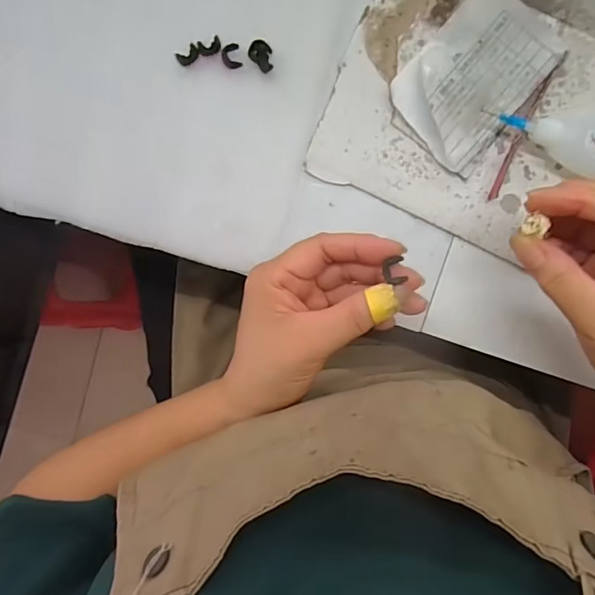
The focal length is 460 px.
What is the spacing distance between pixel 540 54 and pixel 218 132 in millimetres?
220

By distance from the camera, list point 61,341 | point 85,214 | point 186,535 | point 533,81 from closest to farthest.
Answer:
point 186,535, point 533,81, point 85,214, point 61,341

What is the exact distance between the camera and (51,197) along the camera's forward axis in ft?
1.105

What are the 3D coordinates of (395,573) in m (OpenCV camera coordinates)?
(0.039, 0.110, 0.182)

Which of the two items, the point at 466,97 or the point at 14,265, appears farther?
the point at 14,265

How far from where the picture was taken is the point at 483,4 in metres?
0.299

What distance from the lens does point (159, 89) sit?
1.066 ft

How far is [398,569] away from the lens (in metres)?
0.183

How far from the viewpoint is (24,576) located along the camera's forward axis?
0.769ft

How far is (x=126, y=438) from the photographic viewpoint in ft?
0.987

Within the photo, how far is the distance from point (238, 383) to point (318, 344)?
0.171ft

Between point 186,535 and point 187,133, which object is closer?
point 186,535

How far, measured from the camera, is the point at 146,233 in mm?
332

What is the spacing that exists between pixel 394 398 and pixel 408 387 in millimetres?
21

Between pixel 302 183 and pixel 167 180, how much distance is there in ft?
0.307

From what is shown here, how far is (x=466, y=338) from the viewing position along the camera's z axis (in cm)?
31.5

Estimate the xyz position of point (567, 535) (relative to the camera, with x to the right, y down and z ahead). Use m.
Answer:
(0.108, 0.095, 0.178)

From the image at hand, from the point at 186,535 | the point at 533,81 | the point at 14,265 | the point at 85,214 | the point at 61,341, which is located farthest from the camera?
the point at 61,341

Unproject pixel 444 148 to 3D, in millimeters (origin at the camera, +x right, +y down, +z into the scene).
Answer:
(96, -97, 299)

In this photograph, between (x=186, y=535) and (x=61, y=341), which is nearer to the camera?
(x=186, y=535)

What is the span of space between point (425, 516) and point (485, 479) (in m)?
0.030

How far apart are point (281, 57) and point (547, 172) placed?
19.8 cm

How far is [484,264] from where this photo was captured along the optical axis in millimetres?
312
